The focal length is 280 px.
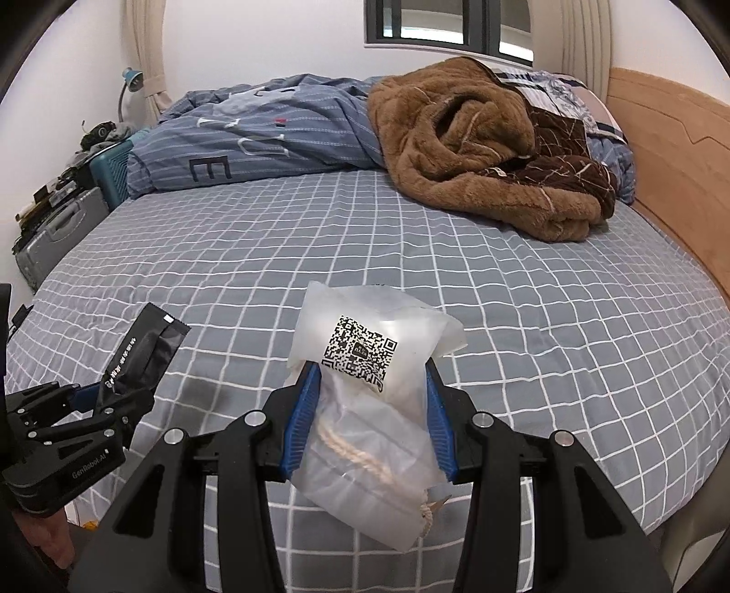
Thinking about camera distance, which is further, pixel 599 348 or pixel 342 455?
pixel 599 348

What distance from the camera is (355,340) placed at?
0.407 feet

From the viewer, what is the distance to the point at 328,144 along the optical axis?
0.688 metres

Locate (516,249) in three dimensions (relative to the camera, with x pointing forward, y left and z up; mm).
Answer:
(438, -250, 84)

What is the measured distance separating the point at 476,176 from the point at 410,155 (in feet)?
0.557

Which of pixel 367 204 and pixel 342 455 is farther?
pixel 367 204

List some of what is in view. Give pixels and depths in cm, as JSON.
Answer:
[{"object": "blue duvet", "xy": [273, 132], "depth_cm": 66.3}, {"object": "translucent plastic bag", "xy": [365, 410], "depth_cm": 10.8}, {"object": "brown blanket", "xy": [474, 151], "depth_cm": 54.9}]

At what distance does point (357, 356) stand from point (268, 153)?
0.777 metres

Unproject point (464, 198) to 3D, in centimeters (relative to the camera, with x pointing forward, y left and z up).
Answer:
(51.2, -18.3, 19.6)

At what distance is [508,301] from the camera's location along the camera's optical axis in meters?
0.342

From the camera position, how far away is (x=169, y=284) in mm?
370

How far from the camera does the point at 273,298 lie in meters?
0.348

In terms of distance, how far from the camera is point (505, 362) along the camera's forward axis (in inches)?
10.81

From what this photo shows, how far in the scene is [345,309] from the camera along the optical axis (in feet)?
0.438

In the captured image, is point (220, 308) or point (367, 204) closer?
point (220, 308)

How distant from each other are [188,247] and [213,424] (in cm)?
39.1

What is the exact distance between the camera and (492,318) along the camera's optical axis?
32.2cm

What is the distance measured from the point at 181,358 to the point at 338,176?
24.47 inches
